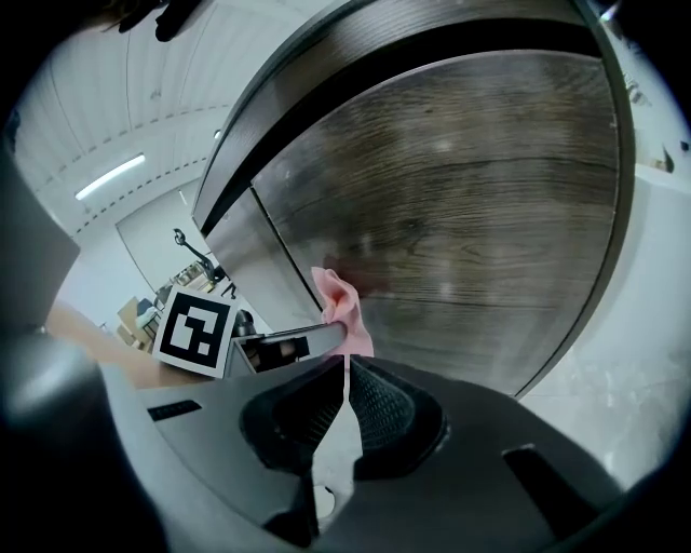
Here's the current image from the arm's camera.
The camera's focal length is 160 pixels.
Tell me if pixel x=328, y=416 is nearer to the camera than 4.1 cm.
No
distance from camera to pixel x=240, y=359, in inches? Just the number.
4.2
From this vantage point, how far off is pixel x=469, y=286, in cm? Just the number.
13.5
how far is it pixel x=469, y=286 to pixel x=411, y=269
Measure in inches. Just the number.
2.3
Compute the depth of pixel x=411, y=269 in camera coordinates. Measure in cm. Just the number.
15.8
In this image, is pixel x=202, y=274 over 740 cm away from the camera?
No
